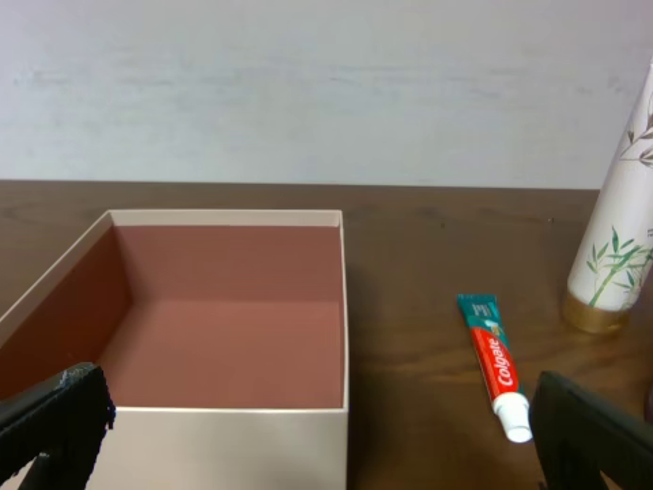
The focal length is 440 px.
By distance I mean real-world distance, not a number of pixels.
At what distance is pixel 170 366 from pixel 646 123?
0.361 metres

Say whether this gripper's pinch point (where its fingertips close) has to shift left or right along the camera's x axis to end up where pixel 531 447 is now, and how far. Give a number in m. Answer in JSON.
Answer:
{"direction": "right", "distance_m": 0.129}

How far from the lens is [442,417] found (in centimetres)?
29.3

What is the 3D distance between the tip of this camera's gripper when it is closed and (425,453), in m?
0.207

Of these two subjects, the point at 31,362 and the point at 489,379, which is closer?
the point at 31,362

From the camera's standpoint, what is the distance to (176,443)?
0.682ft

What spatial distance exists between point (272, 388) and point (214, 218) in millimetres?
138

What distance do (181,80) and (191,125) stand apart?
0.188 feet

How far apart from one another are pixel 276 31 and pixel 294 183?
0.195 m

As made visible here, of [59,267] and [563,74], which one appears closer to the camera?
[59,267]

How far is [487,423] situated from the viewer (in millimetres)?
288

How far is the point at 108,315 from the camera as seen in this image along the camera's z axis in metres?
0.343

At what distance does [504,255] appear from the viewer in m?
0.466

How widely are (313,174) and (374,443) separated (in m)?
0.399

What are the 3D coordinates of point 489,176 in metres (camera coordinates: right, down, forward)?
(0.216, -0.091, 0.592)

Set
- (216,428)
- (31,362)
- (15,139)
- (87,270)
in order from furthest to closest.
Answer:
(15,139) > (87,270) > (31,362) > (216,428)

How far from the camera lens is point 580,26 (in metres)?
0.491

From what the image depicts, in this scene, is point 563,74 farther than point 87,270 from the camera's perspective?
Yes

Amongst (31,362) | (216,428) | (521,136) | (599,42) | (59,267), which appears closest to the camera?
(216,428)

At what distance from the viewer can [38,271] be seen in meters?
0.429

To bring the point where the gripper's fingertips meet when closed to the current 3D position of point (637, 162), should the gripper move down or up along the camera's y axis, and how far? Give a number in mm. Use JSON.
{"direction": "up", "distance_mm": 88}

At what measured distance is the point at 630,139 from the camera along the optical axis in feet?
0.942

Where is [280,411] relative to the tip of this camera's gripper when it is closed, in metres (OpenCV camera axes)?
(-0.017, 0.038, 0.097)

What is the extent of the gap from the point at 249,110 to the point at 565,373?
44.9 cm

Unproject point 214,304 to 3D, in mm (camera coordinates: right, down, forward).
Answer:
(-100, 53, 391)

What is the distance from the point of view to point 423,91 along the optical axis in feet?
1.765

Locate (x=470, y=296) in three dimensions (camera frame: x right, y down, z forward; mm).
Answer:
(125, 45, 391)
